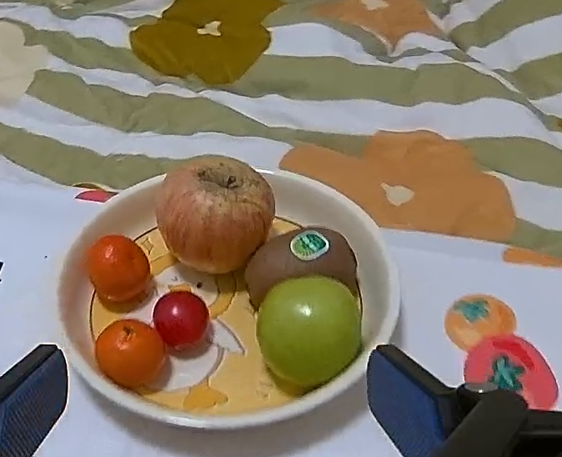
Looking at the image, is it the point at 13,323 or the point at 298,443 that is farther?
the point at 13,323

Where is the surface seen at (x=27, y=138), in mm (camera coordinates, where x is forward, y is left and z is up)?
(820, 355, 128)

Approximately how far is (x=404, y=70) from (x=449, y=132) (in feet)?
0.421

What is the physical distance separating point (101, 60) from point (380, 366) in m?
0.930

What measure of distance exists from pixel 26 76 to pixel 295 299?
2.503ft

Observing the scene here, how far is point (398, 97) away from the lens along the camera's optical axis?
831mm

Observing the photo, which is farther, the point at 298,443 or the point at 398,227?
the point at 398,227

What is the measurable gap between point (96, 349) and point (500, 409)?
261 millimetres

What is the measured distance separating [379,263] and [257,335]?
3.25 inches

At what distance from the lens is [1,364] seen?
0.333 metres

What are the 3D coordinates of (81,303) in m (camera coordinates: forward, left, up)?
(0.351, 0.116, -0.045)

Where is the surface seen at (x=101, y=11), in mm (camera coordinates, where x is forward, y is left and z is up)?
(1130, 345, 426)

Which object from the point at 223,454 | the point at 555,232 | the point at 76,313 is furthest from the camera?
the point at 555,232

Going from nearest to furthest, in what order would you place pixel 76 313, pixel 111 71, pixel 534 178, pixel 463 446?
1. pixel 463 446
2. pixel 76 313
3. pixel 534 178
4. pixel 111 71

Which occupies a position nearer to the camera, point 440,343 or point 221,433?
point 221,433

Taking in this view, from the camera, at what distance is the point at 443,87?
832 mm

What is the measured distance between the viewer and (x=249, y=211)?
351 mm

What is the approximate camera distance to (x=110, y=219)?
38.8 centimetres

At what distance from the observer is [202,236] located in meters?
0.346

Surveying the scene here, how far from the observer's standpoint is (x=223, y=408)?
315 mm

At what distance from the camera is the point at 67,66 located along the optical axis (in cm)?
93.0

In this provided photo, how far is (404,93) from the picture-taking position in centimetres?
83.4

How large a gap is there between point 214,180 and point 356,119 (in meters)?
0.496
